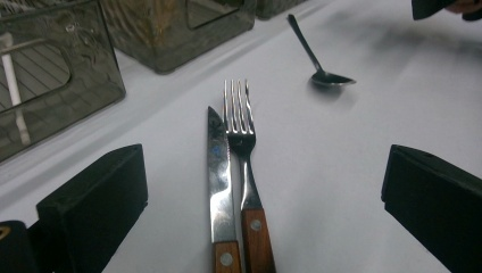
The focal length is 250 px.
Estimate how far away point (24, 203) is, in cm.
13.8
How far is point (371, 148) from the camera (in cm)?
19.2
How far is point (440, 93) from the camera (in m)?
0.25
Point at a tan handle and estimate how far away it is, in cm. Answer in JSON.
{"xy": [258, 251], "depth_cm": 12.3}
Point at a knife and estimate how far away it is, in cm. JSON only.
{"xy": [225, 223], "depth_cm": 13.4}
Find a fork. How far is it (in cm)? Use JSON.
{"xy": [238, 116], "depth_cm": 20.0}
